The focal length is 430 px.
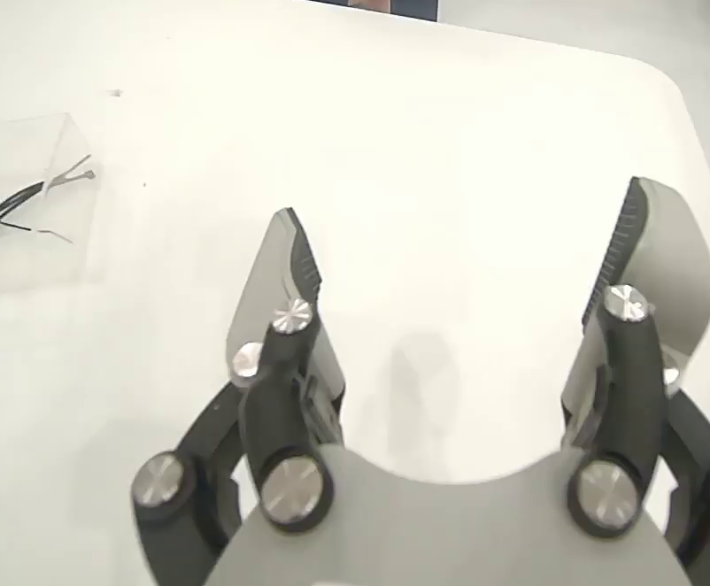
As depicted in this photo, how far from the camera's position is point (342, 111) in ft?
1.049

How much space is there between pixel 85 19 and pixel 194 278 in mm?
333

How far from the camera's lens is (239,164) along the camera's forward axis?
29.8cm

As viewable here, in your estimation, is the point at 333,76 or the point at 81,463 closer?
the point at 81,463

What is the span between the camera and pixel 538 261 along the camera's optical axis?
0.798 feet

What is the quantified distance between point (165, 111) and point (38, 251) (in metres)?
0.131

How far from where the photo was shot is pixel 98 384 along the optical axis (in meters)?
0.231

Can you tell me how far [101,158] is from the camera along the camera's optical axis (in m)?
0.307

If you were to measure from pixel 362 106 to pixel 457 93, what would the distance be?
81 mm

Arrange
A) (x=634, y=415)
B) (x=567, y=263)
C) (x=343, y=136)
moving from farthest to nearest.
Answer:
(x=343, y=136)
(x=567, y=263)
(x=634, y=415)

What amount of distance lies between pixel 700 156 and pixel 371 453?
32.3 centimetres

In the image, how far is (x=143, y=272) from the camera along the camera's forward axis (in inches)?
10.26

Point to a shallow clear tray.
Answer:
[57,253]

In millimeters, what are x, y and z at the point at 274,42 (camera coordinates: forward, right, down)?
(371, -74, -226)

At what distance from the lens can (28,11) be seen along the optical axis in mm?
413

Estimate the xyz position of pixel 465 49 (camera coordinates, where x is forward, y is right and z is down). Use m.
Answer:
(0.356, 0.103, -0.226)

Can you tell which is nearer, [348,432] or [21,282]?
[348,432]

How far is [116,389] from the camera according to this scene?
9.03 inches
